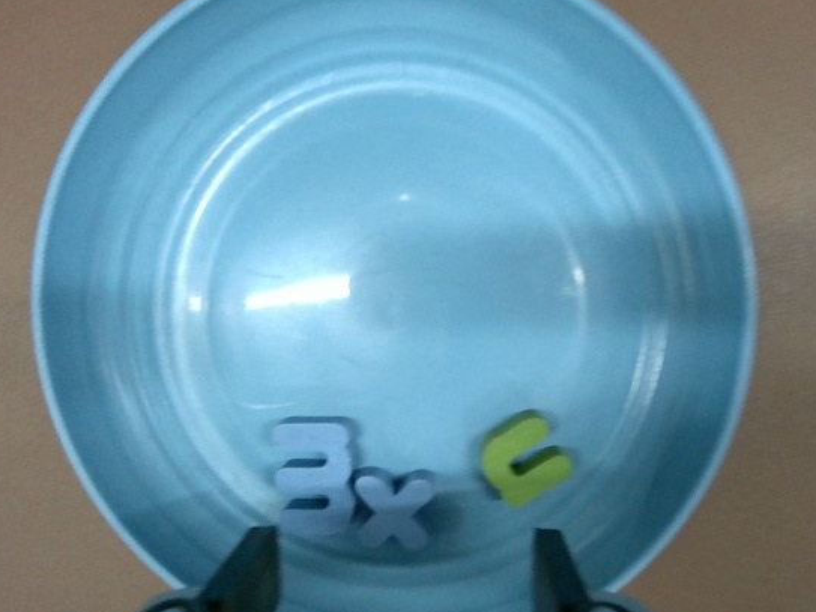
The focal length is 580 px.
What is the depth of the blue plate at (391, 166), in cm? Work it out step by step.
Real span ≈ 19.7 cm
Opposite edges: (33, 325), (755, 325)
Apparent span = 755 - 33 = 722 px
Distance = focal length × real span / apparent span = 580 × 19.7 / 722 = 15.8 cm
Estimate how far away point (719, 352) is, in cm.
16.1
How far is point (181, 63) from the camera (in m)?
0.16
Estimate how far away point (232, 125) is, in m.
0.17
